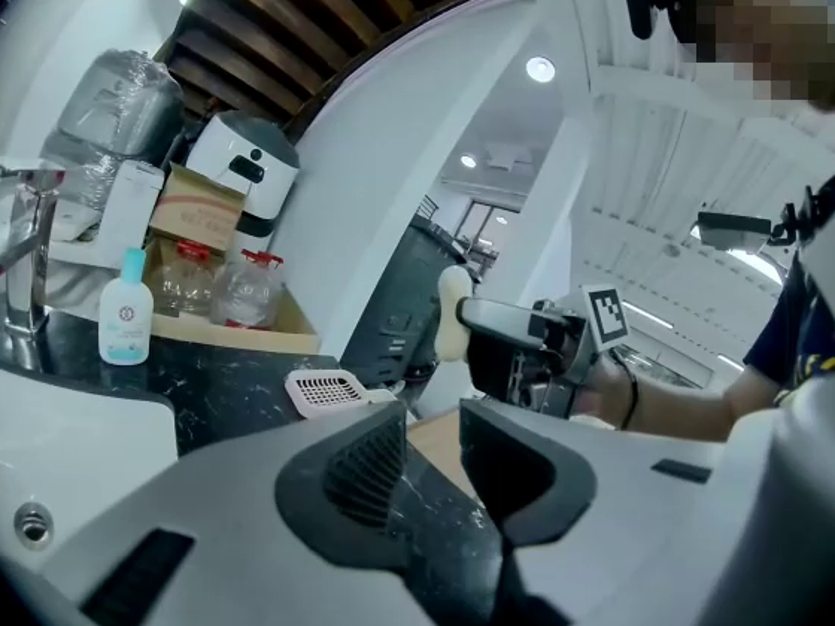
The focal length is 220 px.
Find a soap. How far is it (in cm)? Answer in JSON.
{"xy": [449, 315], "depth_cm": 19.0}
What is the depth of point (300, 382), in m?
0.290
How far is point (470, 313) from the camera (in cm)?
17.7
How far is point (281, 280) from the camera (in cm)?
89.3
